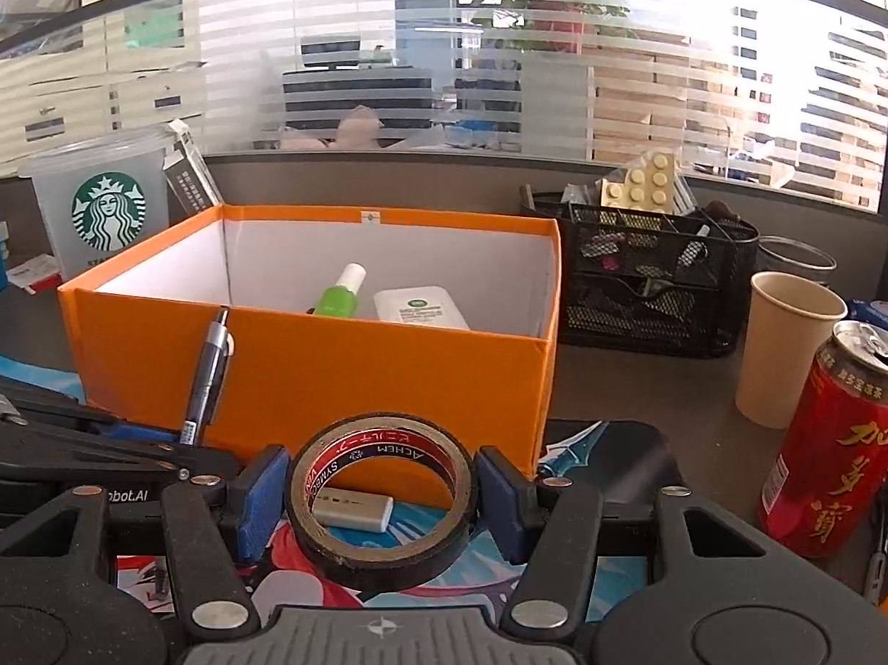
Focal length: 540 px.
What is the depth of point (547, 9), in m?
0.41
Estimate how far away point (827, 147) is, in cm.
37.1
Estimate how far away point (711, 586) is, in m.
0.05
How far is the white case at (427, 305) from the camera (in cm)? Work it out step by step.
Actual size ≈ 5.7 cm
Endpoints: (373, 302), (458, 308)
Size in the image = √((458 - 373)² + (308 - 302)²) = 85 px
Distance = focal length · actual size / size in the image = 540 · 5.7 / 85 = 36.2 cm
